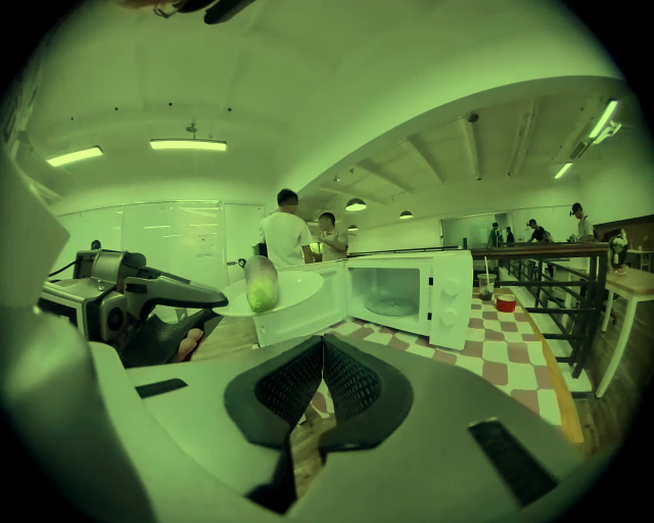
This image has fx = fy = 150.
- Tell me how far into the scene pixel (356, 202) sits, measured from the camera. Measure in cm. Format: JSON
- {"estimate_cm": 374}
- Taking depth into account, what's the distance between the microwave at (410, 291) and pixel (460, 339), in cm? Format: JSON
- {"estimate_cm": 37}
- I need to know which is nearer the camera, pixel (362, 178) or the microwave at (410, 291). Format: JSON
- {"estimate": "microwave at (410, 291)"}
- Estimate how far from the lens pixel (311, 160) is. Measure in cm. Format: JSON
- {"estimate_cm": 227}
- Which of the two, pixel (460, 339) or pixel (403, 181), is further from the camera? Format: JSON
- {"estimate": "pixel (403, 181)"}
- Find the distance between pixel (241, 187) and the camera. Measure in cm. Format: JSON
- {"estimate_cm": 324}
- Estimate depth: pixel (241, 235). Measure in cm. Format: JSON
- {"estimate_cm": 329}
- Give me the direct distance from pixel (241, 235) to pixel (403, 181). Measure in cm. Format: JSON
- {"estimate_cm": 536}
